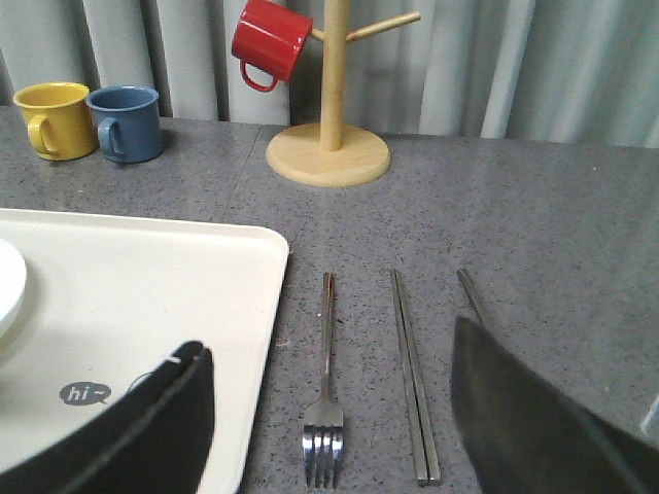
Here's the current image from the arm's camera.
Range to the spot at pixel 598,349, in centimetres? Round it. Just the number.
38
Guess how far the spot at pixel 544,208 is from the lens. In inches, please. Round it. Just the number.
21
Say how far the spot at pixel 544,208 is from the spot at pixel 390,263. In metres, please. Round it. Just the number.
0.20
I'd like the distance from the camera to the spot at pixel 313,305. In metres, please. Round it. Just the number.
0.40
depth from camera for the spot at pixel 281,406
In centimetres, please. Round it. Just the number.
33
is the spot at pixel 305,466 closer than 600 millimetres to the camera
Yes
